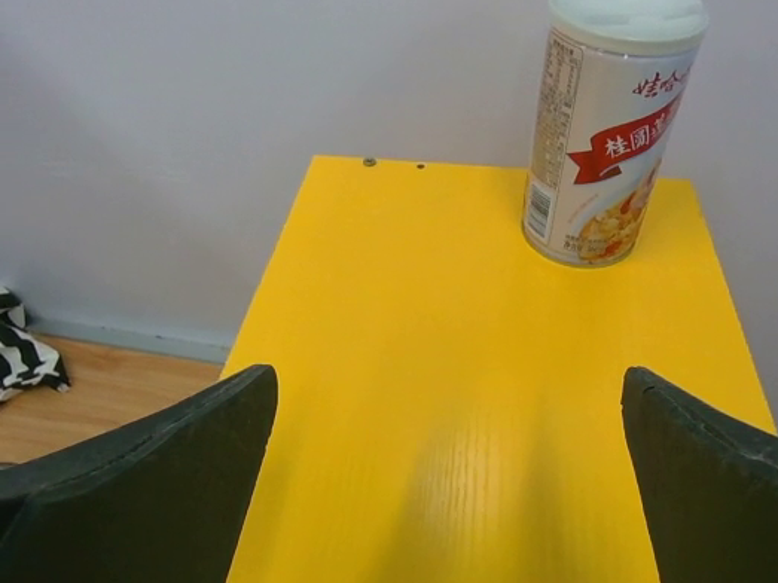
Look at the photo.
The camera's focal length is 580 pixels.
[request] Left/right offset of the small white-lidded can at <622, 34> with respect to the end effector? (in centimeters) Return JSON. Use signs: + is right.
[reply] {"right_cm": 6.3}
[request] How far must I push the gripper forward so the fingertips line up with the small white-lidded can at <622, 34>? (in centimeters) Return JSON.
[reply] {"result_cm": 13.7}
